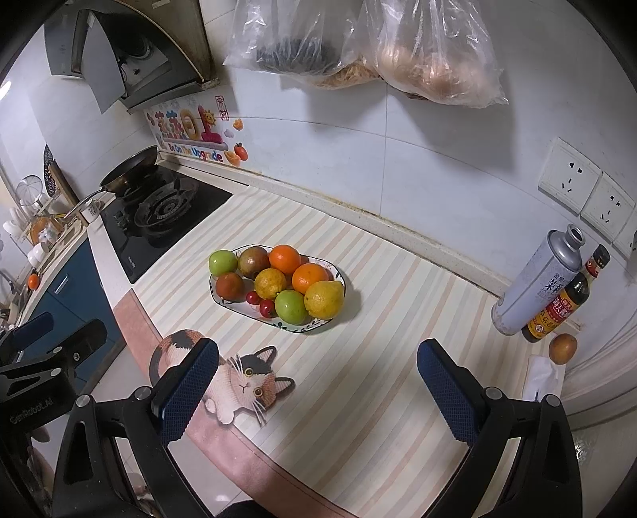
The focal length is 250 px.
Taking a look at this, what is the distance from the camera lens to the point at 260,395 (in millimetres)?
361

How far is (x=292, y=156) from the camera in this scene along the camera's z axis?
0.543 m

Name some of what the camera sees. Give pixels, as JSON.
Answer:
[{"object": "dark sauce bottle", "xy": [565, 302]}, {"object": "silver tin bottle", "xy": [535, 287]}]

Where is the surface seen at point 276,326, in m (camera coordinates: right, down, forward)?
(-0.068, 0.094, 0.405)

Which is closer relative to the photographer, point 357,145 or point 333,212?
point 357,145

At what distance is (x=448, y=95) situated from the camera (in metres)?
0.180

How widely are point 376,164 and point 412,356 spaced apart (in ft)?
1.150

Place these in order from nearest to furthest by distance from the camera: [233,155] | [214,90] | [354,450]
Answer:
1. [354,450]
2. [214,90]
3. [233,155]

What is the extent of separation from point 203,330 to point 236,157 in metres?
0.530

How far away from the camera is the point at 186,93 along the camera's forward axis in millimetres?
439

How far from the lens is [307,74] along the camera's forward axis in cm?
26.9

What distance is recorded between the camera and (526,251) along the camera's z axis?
318mm

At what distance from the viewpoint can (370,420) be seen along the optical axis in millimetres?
322

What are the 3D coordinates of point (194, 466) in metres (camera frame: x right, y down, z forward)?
(-0.618, 0.980, 0.826)

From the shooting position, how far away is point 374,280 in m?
0.476

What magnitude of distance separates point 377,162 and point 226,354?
17.70 inches

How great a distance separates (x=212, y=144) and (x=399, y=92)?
654 mm

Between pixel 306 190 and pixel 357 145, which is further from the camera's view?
pixel 306 190
